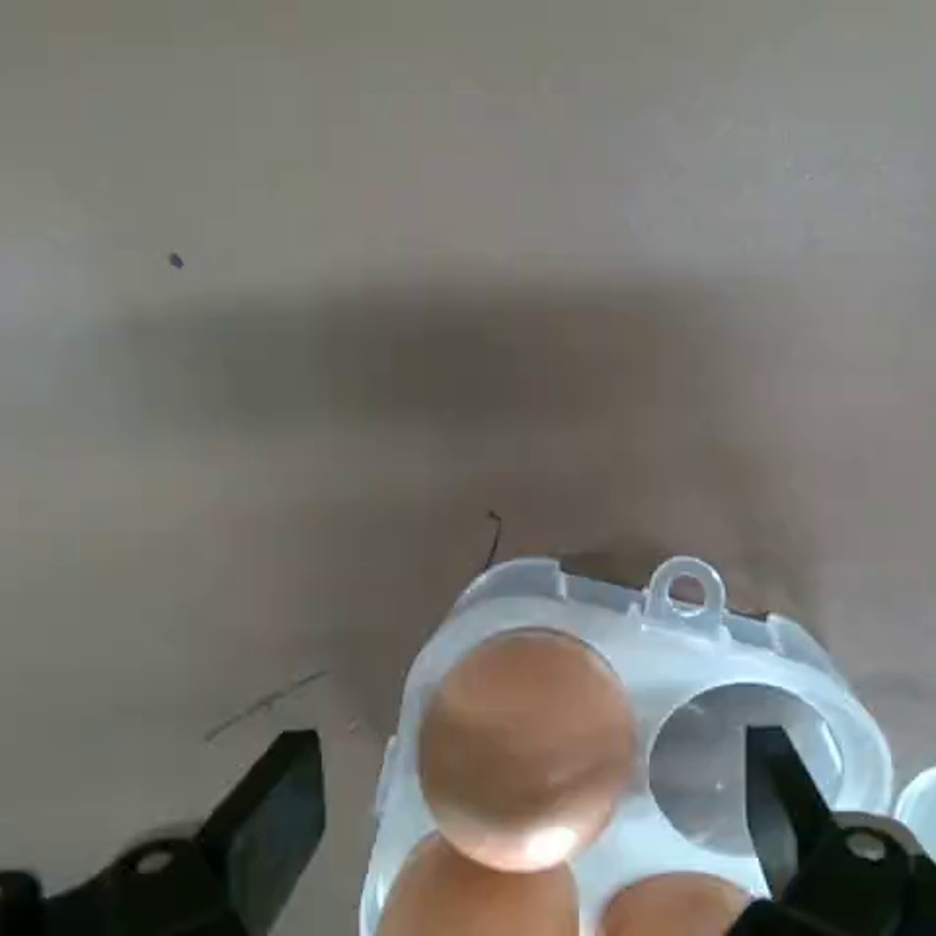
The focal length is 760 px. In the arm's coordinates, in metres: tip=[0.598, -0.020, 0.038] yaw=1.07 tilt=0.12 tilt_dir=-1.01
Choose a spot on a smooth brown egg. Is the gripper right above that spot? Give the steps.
Smooth brown egg: pixel (525, 745)
Spot straight below the gripper: (540, 735)
Gap right in the picture ~ 0.000 m
Gap up in the picture ~ 0.009 m
Picture right, in the arm's axes = (cos(yaw), sin(yaw)) = (cos(1.07), sin(1.07)) = (0.480, 0.877)
Picture up, in the arm's axes = (-sin(yaw), cos(yaw)) = (-0.877, 0.480)
Move = gap right * picture right + gap up * picture up = 0.000 * (0.480, 0.877) + 0.009 * (-0.877, 0.480) = (-0.008, 0.004) m
Goal = tip + move = (0.598, -0.020) + (-0.008, 0.004) = (0.590, -0.016) m
Length of the move = sqrt((-0.008)**2 + 0.004**2) = 0.009 m
Lined up (within 0.02 m)? 0.009 < 0.02, so yes
